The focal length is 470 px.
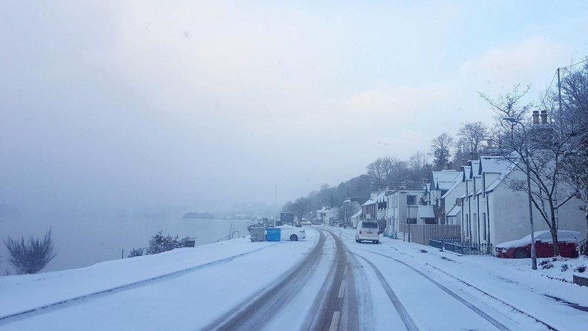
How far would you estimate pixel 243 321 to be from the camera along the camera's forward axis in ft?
31.8

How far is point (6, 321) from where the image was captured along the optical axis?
359 inches

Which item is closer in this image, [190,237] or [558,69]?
[558,69]

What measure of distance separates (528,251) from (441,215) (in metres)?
29.8

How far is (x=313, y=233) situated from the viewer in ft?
229

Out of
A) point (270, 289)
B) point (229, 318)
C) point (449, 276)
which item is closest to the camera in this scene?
point (229, 318)

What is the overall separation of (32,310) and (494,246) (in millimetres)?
27165

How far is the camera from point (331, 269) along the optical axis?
21109mm

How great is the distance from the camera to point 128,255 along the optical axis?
126 feet

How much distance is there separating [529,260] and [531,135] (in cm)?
660

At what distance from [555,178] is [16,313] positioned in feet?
76.7

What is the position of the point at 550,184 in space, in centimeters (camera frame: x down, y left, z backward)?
(107, -1417, -2588)

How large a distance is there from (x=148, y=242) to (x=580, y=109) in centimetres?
3641

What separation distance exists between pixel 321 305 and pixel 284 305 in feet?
3.07

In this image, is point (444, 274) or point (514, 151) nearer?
point (444, 274)

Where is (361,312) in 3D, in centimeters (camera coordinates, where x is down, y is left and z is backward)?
(340, -156, -1088)

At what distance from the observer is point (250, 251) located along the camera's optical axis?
30266 millimetres

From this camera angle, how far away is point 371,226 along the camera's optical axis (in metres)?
45.8

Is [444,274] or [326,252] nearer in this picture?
[444,274]

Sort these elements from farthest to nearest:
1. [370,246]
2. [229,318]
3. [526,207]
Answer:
[370,246] → [526,207] → [229,318]

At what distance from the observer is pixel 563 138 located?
21.2 meters

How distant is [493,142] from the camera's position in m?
25.6

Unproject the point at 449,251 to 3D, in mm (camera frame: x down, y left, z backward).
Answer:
(6282, -11435, -34375)
